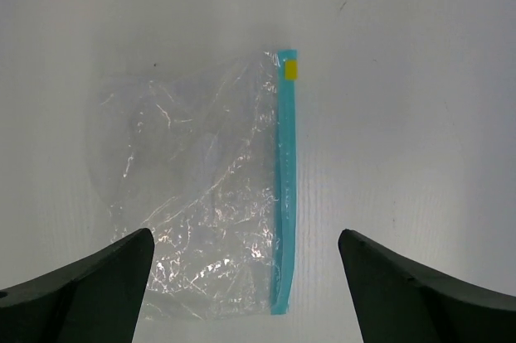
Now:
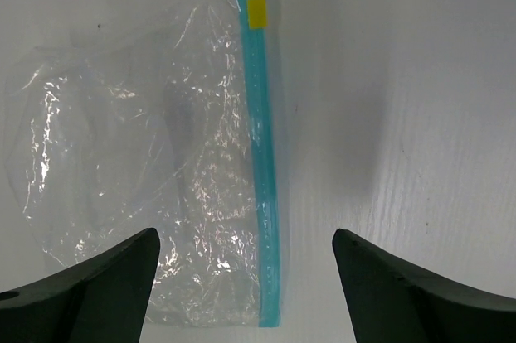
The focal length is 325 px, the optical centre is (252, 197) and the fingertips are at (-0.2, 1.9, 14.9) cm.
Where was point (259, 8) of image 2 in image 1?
[292, 67]
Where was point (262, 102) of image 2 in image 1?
[290, 131]
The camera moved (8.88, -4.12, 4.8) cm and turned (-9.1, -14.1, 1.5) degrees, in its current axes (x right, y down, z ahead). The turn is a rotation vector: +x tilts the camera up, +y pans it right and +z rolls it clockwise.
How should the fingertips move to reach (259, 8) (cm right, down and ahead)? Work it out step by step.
Match in image 1: (292, 67)
Lens distortion: small
With the camera's turn undone = (292, 67) rotated by (9.1, 14.1, -1.5) degrees = (380, -11)
Shift in x = 380 - 259 = 121 px
Pixels from centre = 380 - 252 = 128 px
Depth = (focal length · move right - pixels from centre · move ahead) / shift = (325 · 8.88 - 128 · 4.8) / 121 = (2886 - 614.4) / 121 = 2271.6 / 121 = 18.8 cm
Right of the camera ≈ 0.4 cm
Down from the camera ≈ -11.1 cm
Offset = (right, down, depth) - fingertips = (0.4, -11.1, 18.8) - (-0.2, 1.9, 14.9) = (0.6, -13.0, 3.9) cm
Between the fingers? no
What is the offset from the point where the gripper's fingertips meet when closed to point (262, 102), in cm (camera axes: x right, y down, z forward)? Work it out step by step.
Match in image 1: (290, 131)
Lens distortion: small
With the camera's turn undone = (290, 131) rotated by (9.1, 14.1, -1.5) degrees = (377, 66)
Shift in x = 377 - 262 = 115 px
Pixels from centre = 377 - 252 = 125 px
Depth = (focal length · move right - pixels from centre · move ahead) / shift = (325 · 8.88 - 125 · 4.8) / 115 = (2886 - 600) / 115 = 2286 / 115 = 19.9 cm
Right of the camera = (x - centre x) · depth / focal length = (262 - 252) · 19.9 / 325 = 0.6 cm
Down from the camera = (y - centre y) · depth / focal length = (102 - 197) · 19.9 / 325 = -5.8 cm
Offset = (right, down, depth) - fingertips = (0.6, -5.8, 19.9) - (-0.2, 1.9, 14.9) = (0.8, -7.7, 5.0) cm
Between the fingers? no
